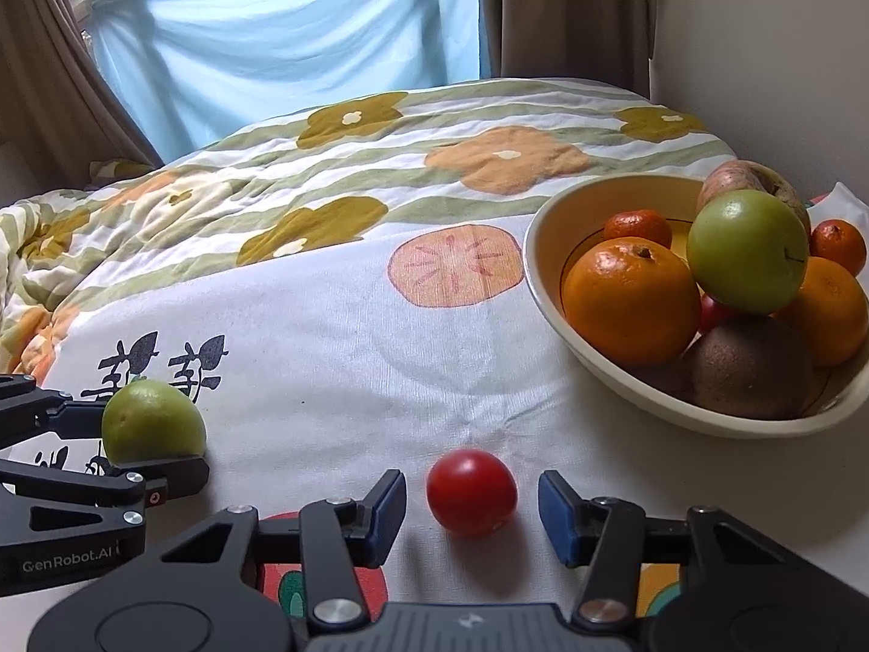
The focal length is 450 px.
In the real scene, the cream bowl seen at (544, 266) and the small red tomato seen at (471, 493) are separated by 12.2 cm, point to point.
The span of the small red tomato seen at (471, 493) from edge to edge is 3.0 cm.
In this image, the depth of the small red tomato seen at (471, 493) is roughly 14.3 cm.
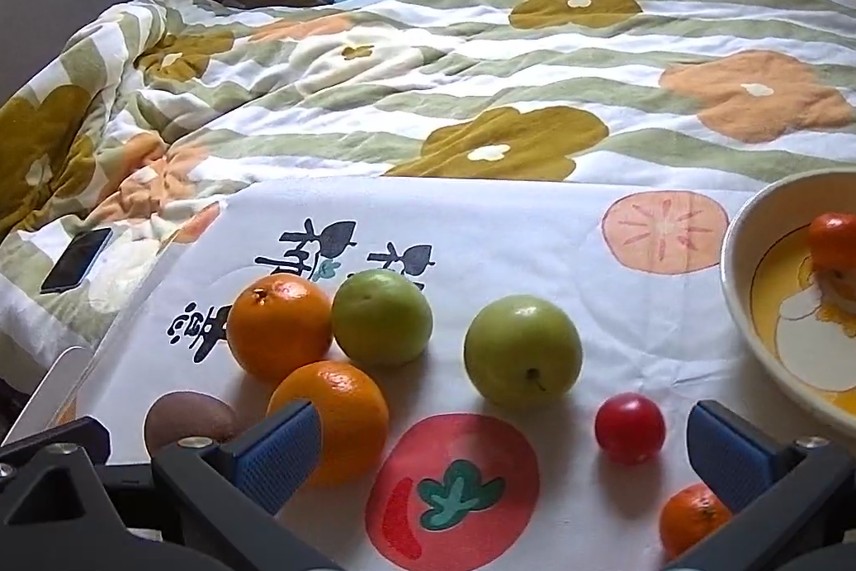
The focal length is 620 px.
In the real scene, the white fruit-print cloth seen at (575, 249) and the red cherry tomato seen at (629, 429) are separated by 14.2 cm, point to point.
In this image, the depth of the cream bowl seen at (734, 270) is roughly 29.4 cm.
